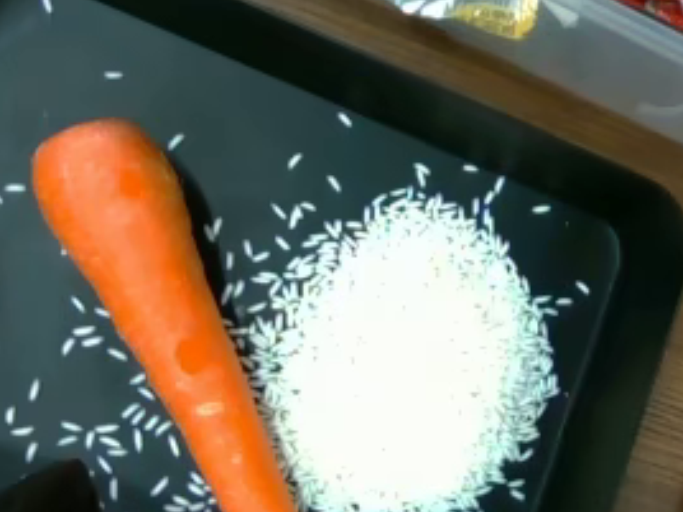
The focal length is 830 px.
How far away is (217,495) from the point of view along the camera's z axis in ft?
0.910

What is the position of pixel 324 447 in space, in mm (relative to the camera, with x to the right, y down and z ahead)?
(-4, 66, 298)

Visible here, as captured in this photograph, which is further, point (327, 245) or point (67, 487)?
point (327, 245)

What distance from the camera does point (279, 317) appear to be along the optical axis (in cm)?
30.0

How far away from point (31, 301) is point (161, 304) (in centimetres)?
5.3

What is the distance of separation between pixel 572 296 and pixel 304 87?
0.126m

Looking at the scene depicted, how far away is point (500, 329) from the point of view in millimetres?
304

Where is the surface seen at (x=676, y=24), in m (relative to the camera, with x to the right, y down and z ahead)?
(0.123, -0.086, 0.285)

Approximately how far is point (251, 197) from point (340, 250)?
36 millimetres

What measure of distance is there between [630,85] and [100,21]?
18.5 centimetres

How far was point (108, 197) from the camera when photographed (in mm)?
262

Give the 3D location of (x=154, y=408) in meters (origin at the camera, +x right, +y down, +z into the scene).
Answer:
(-0.060, 0.050, 0.296)

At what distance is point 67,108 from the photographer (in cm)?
30.1

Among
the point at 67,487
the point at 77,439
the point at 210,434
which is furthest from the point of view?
the point at 77,439

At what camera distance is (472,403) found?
0.989 feet

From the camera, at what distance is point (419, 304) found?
302 millimetres

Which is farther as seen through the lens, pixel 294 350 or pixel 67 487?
pixel 294 350

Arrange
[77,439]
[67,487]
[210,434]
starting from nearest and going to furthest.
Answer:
[67,487]
[210,434]
[77,439]

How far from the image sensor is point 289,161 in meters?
0.303

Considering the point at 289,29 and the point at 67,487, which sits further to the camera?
the point at 289,29

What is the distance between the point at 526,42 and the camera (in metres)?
0.282

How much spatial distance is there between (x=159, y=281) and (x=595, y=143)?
167 millimetres

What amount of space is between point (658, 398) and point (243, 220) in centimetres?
17.1
